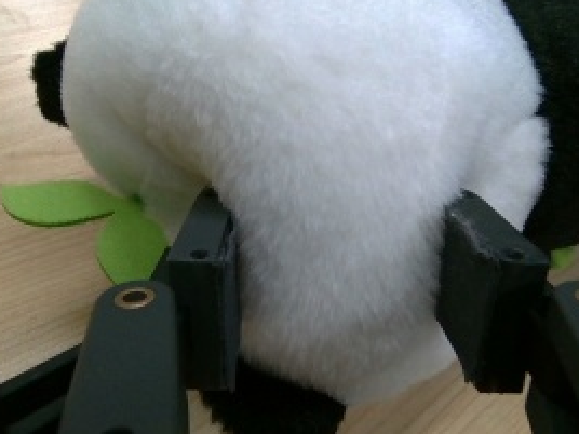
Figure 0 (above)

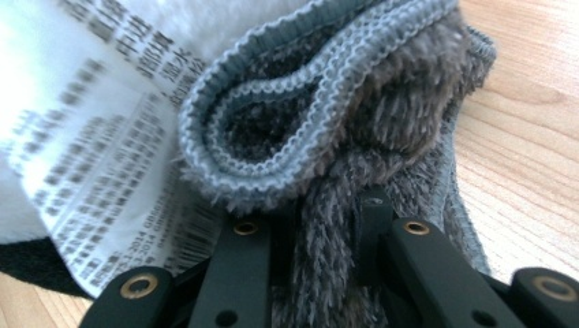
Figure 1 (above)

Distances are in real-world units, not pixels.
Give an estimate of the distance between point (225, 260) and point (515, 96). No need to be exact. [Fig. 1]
13 cm
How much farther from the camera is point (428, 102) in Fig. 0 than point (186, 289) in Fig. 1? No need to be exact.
3 cm
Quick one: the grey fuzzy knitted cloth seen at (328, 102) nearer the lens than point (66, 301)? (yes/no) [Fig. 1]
Yes
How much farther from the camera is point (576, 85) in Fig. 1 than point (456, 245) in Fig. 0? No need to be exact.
3 cm
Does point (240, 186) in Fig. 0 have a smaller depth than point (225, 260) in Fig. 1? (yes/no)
No
